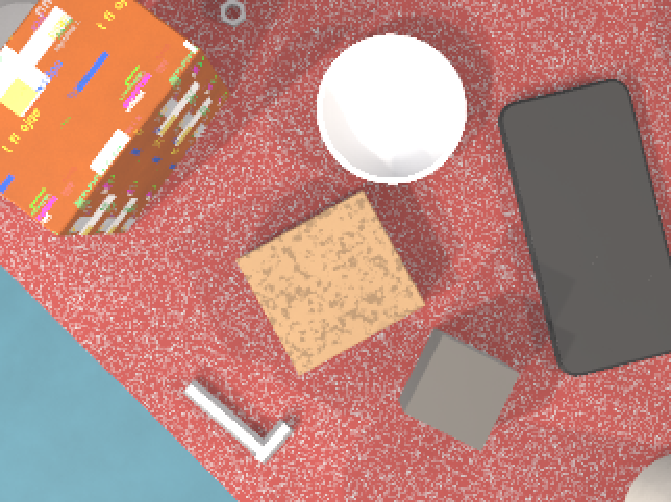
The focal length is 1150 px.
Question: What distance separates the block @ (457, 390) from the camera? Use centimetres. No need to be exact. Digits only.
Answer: 59

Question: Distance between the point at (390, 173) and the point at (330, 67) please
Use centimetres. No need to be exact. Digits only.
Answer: 7

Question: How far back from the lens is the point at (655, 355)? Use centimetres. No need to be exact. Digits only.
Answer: 63

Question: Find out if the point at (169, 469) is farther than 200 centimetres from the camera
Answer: No

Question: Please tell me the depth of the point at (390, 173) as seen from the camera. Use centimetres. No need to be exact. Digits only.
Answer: 62

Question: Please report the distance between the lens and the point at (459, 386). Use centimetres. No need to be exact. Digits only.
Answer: 59

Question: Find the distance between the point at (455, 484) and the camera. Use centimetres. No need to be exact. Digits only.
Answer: 64

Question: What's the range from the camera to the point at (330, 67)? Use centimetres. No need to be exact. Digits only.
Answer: 61

